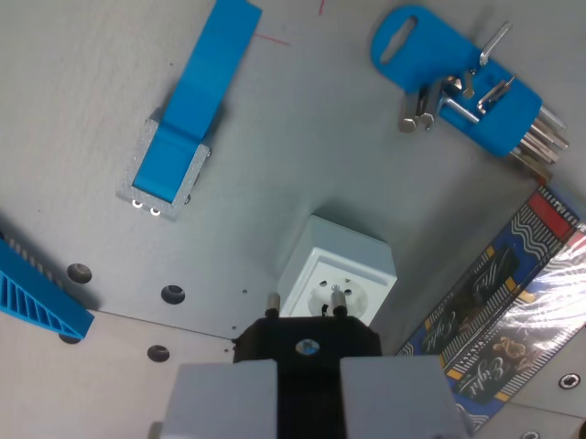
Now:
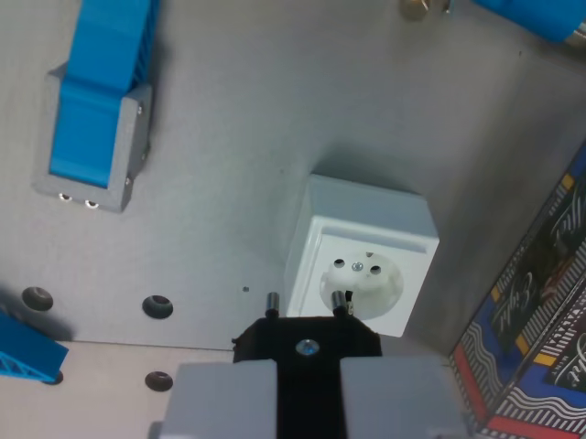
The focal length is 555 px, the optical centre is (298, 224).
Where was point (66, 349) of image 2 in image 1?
[92, 317]
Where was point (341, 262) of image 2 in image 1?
[325, 283]
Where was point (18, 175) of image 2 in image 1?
[93, 178]
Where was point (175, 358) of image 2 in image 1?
[177, 337]
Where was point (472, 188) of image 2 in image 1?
[423, 244]
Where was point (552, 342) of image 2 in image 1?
[461, 362]
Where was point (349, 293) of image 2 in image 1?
[325, 306]
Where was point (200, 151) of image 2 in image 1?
[235, 184]
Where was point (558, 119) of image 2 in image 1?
[490, 207]
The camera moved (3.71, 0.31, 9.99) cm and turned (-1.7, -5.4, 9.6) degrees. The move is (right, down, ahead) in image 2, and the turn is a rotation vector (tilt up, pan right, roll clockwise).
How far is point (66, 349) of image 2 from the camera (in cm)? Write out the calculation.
Match in image 1: (92, 317)
Lens distortion: small
Corrected for the turn = (92, 317) rotated by (1.7, 5.4, -9.6) degrees = (167, 325)
Shift in x = 167 − 66 = 101 px
Pixels from centre = 167 − 298 = -131 px
Depth = (focal length × move right − pixels from centre × move ahead) / shift = (555 × 3.71 − (-131) × 9.99) / 101 = (2059.05 − (-1308.69)) / 101 = 3367.74 / 101 = 33.3 cm
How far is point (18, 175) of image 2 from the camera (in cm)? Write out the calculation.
Match in image 1: (93, 178)
Lens distortion: small
Corrected for the turn = (93, 178) rotated by (1.7, 5.4, -9.6) degrees = (144, 193)
Shift in x = 144 − 18 = 126 px
Pixels from centre = 144 − 298 = -154 px
Depth = (focal length × move right − pixels from centre × move ahead) / shift = (555 × 3.71 − (-154) × 9.99) / 126 = (2059.05 − (-1538.46)) / 126 = 3597.51 / 126 = 28.6 cm
